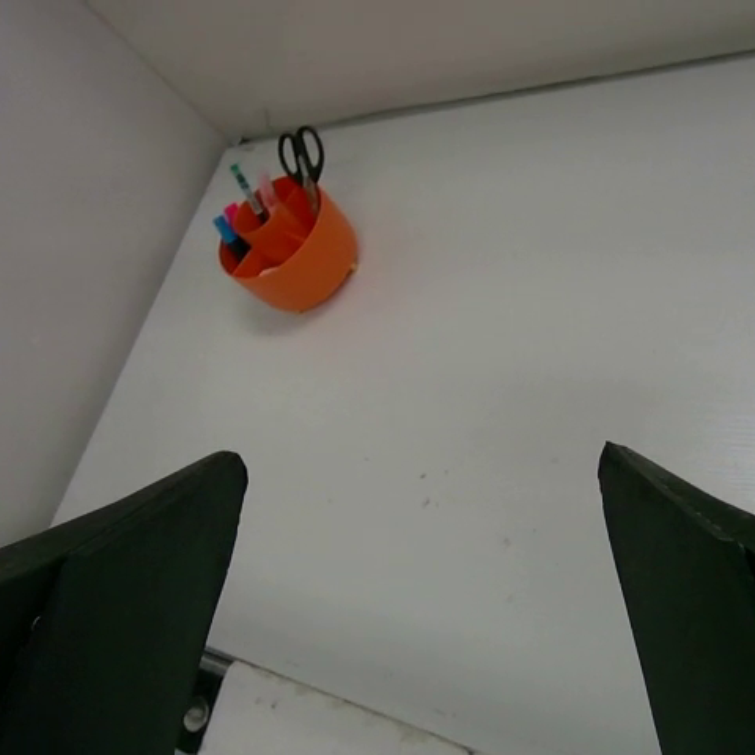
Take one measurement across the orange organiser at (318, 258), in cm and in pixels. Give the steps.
Actual span ~ 13.6 cm
Edges: (247, 288), (333, 203)
Span in the image = sqrt((333 - 247)**2 + (288 - 203)**2) = 121 px
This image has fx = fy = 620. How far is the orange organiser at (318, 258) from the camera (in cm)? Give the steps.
Distance = focal length * actual span / span in the image = 620 * 13.6 / 121 = 69.7 cm
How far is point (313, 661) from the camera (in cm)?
56.6
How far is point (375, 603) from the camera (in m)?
0.564
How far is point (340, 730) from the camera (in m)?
0.526
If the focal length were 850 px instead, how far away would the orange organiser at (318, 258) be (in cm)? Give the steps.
Distance = focal length * actual span / span in the image = 850 * 13.6 / 121 = 95.5 cm
